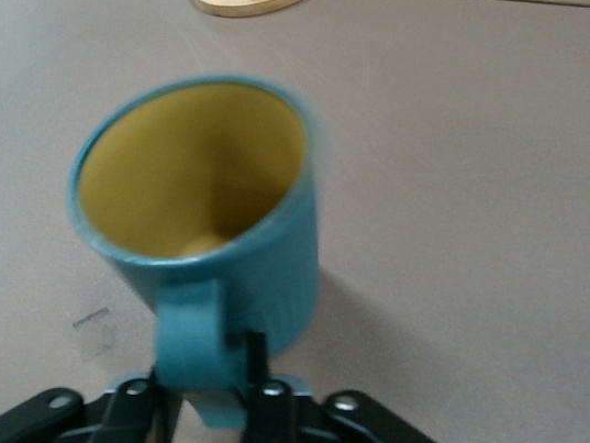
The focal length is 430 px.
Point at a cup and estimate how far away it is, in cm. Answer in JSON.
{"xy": [190, 190], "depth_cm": 18.4}
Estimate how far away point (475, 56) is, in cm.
29.0
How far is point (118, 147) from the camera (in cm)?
15.1
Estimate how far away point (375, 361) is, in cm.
18.0
